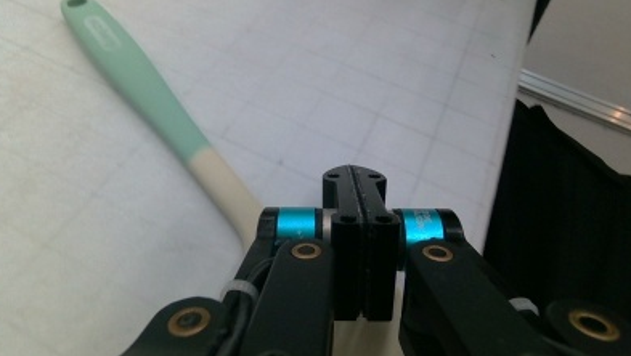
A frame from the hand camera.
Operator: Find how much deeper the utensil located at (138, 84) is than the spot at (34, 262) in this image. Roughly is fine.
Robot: around 33 millimeters
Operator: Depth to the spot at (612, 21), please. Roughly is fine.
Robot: around 864 millimeters
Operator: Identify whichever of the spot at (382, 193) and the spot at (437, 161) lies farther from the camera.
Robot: the spot at (437, 161)
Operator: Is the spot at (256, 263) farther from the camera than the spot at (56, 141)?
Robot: no
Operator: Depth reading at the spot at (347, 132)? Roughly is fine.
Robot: around 136 millimeters
